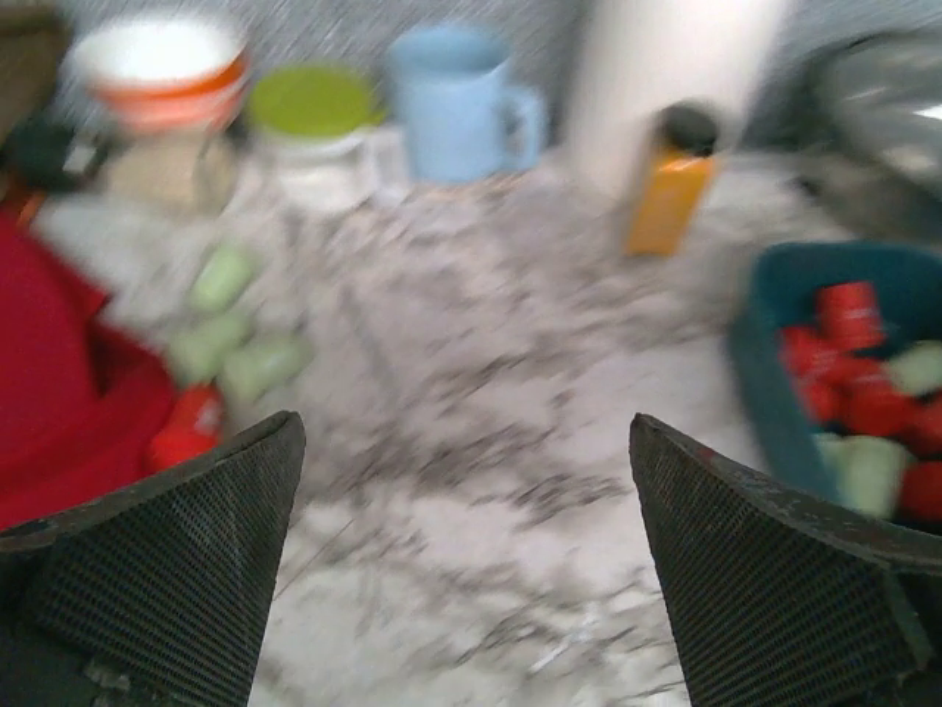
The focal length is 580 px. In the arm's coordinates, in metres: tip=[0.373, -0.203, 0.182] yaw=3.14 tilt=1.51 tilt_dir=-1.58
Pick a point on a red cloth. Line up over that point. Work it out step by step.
Red cloth: pixel (86, 396)
Where the gripper would land: (429, 596)
Offset right in the picture ≈ -0.178 m
Offset up in the picture ≈ 0.080 m
Picture right, in the arm's axes = (cos(yaw), sin(yaw)) = (cos(3.14), sin(3.14)) = (-1.000, 0.002)
Picture up, in the arm's axes = (-sin(yaw), cos(yaw)) = (-0.002, -1.000)
Move = offset right × picture right + offset up × picture up = -0.178 × (-1.000, 0.002) + 0.080 × (-0.002, -1.000) = (0.178, -0.080) m
Target = tip + move = (0.373, -0.203) + (0.178, -0.080) = (0.551, -0.283) m
Length of the move = √(0.178² + (-0.080)²) = 0.195 m
Lined up already (within 0.02 m)? 0.195 ≥ 0.02, so no
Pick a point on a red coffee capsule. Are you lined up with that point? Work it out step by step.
Red coffee capsule: pixel (848, 312)
Where the gripper would land: (429, 596)
Offset right in the picture ≈ 0.266 m
Offset up in the picture ≈ 0.168 m
Picture right, in the arm's axes = (cos(yaw), sin(yaw)) = (cos(3.14), sin(3.14)) = (-1.000, 0.002)
Picture up, in the arm's axes = (-sin(yaw), cos(yaw)) = (-0.002, -1.000)
Move = offset right × picture right + offset up × picture up = 0.266 × (-1.000, 0.002) + 0.168 × (-0.002, -1.000) = (-0.266, -0.167) m
Target = tip + move = (0.373, -0.203) + (-0.266, -0.167) = (0.107, -0.370) m
Length of the move = √((-0.266)² + (-0.167)²) = 0.314 m
Lined up (within 0.02 m)? 0.314 ≥ 0.02, so no
